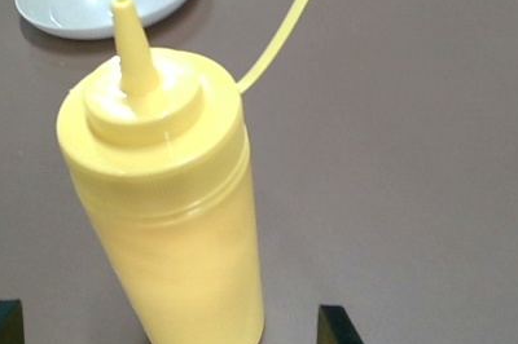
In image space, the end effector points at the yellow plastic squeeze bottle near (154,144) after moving up.
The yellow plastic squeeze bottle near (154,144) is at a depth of 0.143 m.
